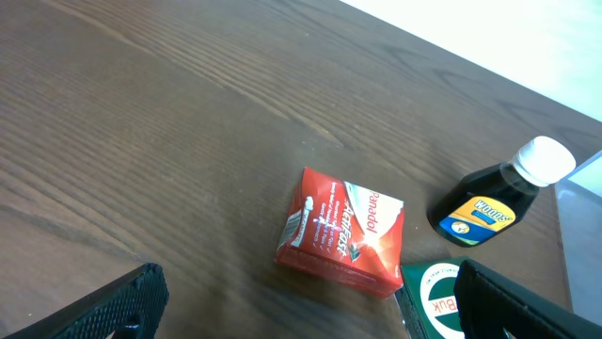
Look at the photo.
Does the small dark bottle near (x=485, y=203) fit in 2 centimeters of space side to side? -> Nope
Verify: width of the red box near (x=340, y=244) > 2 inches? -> Yep
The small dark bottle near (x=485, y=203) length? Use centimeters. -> 11.4 centimeters
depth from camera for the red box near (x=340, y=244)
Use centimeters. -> 20.5 centimeters
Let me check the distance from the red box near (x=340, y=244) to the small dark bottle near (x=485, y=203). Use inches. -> 4.8 inches
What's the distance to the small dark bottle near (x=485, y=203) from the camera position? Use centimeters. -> 23.3 centimeters
